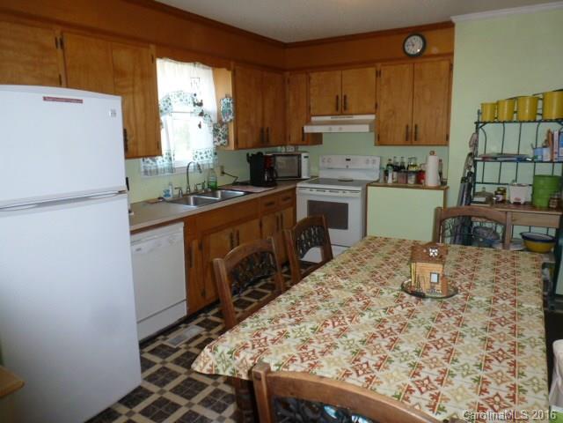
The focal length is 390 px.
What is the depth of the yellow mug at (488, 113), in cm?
339.5
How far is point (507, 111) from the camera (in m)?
3.22
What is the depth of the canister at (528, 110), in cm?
323.8
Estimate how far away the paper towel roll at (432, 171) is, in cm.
378.9
